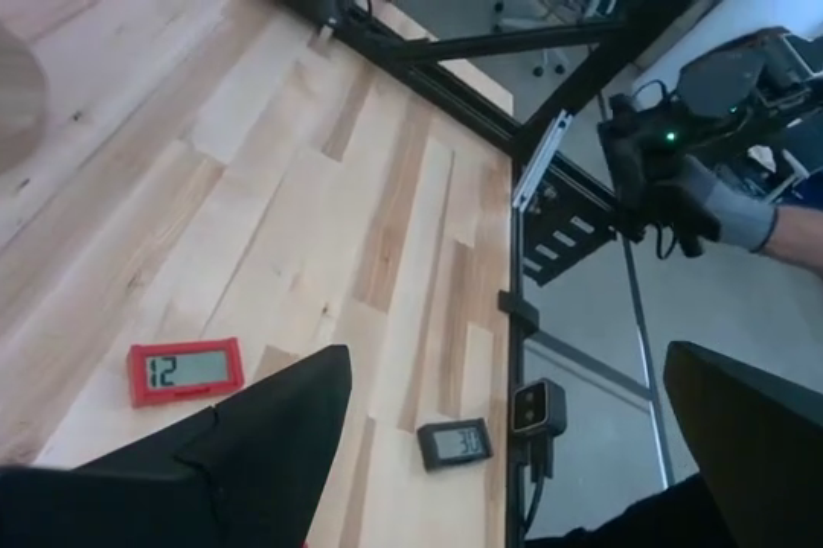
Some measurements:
1. can u tell if the red clock is left or right of gripper
left
2. Which vertical way does the arm shift, in its camera's picture, to aim straight at the red clock?
down
3. How far forward, along the gripper's axis, is the red clock from the tips of the jaws (meters)? Digits only.
0.179
